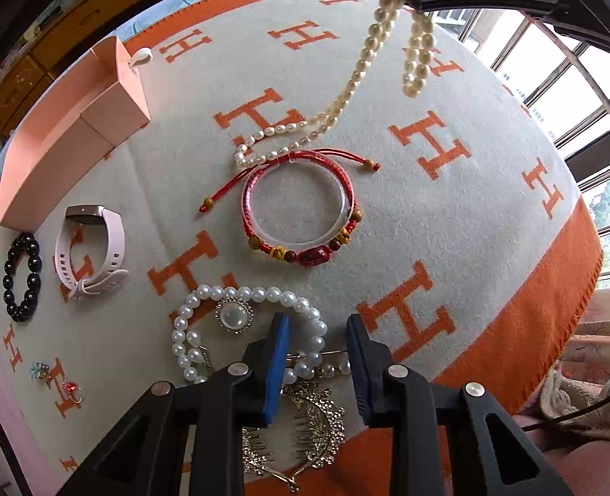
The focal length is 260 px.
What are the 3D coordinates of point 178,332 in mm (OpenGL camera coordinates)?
(-68, -45, -121)

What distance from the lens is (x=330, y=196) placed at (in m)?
0.139

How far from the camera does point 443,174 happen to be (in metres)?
0.142

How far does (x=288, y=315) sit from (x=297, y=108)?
128mm

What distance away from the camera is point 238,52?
0.541ft

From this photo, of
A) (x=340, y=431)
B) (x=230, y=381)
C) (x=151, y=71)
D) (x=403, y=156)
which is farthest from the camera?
(x=151, y=71)

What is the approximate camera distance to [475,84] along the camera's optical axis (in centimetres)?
16.3

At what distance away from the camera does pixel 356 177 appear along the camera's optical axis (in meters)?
0.141

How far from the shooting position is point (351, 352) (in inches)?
3.74

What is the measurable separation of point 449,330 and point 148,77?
30.7cm

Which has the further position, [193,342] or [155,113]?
[155,113]

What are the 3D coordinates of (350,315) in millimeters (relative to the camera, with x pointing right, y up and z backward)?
(23, -34, -127)

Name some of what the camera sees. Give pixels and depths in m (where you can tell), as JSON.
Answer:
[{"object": "flower earring", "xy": [40, 370]}, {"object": "pink watch", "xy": [92, 251], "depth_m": 0.133}, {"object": "long pearl necklace", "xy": [349, 88]}, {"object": "red string bracelet", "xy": [301, 209]}, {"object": "round pearl bracelet", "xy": [249, 297]}, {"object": "red ring", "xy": [71, 387]}]

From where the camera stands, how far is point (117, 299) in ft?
0.418

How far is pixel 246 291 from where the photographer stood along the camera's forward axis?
126mm

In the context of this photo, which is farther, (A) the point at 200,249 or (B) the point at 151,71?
(B) the point at 151,71

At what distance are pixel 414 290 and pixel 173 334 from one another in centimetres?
13.3

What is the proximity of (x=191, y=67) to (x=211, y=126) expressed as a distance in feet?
0.270
